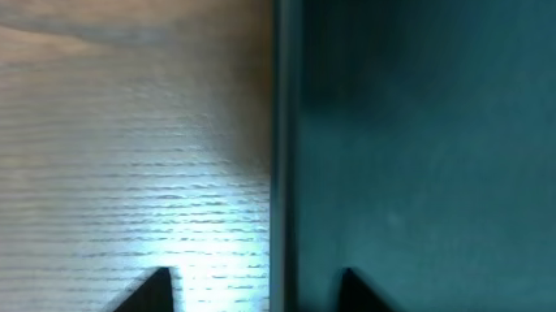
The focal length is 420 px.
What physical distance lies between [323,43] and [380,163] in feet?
0.147

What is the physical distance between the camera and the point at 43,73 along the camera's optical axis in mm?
145

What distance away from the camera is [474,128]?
0.144 meters

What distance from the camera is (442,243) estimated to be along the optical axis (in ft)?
0.494

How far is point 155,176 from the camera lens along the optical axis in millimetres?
152

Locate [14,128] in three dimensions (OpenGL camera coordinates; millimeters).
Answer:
(-97, 10, -149)

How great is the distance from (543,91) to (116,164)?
0.148 metres

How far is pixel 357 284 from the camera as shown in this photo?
84 mm

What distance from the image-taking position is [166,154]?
0.494 feet

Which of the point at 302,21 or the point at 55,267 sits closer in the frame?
the point at 302,21

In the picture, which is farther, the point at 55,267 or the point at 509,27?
the point at 55,267

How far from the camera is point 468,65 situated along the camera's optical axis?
14.1cm

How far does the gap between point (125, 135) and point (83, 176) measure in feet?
0.074

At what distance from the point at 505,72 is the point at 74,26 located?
0.482 ft

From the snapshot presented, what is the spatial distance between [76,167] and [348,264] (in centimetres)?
10.5

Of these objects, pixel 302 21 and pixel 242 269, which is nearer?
pixel 302 21

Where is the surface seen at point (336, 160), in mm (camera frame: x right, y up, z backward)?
(20, -1, -146)

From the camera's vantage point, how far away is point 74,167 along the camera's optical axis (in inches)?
5.97

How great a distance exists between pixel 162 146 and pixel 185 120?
0.51 inches

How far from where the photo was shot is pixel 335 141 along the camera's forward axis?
145 millimetres

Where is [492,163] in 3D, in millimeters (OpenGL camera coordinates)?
(72, -2, -146)
